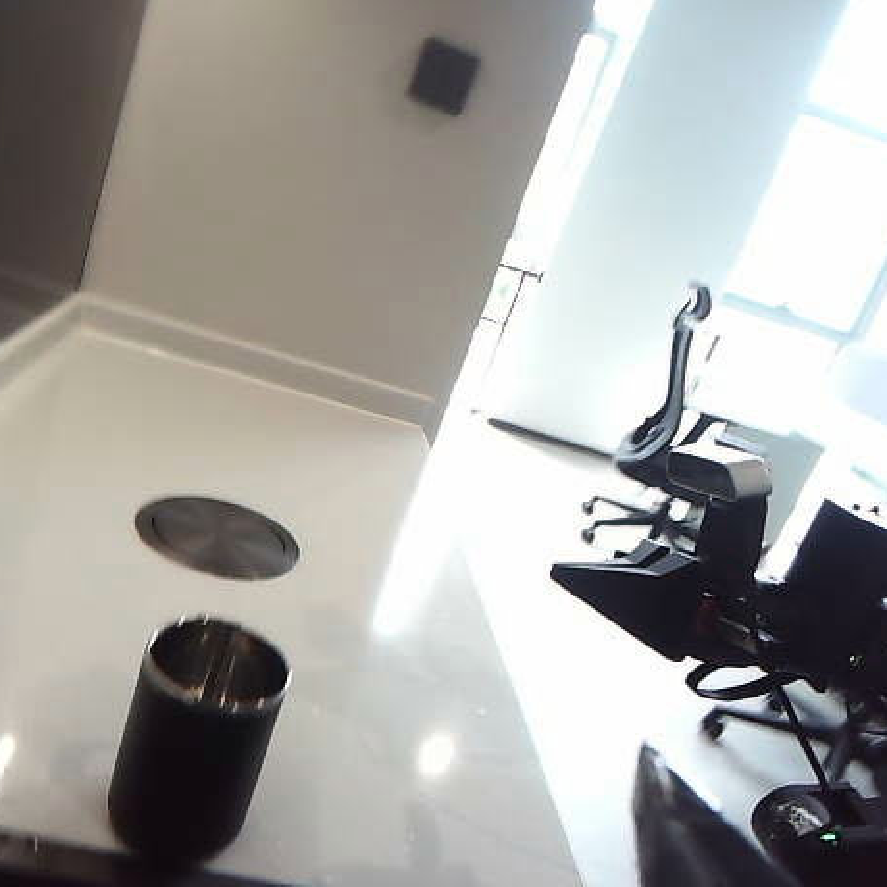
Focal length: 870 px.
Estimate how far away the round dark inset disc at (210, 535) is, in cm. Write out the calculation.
Real size ≈ 16.5 cm
Endpoints: (135, 517), (297, 557)
Size in pixels = √((297 − 135)² + (557 − 517)²) = 167 px
Depth = focal length × real size / size in pixels = 870 × 16.5 / 167 = 86.0 cm
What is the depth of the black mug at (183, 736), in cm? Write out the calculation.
Real size ≈ 7.8 cm
Endpoints: (127, 719), (260, 761)
Size in pixels = √((260 − 127)² + (761 − 719)²) = 139 px
Depth = focal length × real size / size in pixels = 870 × 7.8 / 139 = 48.8 cm
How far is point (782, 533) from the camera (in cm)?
351.8
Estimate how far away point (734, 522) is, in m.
0.542
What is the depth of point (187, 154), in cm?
129.1
